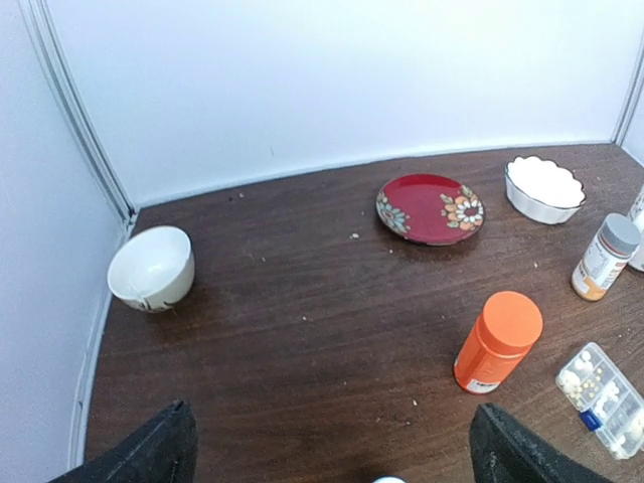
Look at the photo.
For the surface at (559, 53) and the surface at (544, 137), whose distance to the camera is larger?
[a] the surface at (544, 137) [b] the surface at (559, 53)

a

What's the camera depth reading for the surface at (422, 192)?
[a] 6.9 inches [b] 9.8 inches [c] 13.9 inches [d] 19.8 inches

d

Please identify which of the surface at (494, 462) and the surface at (528, 389) is nearest the camera.
[a] the surface at (494, 462) [b] the surface at (528, 389)

a

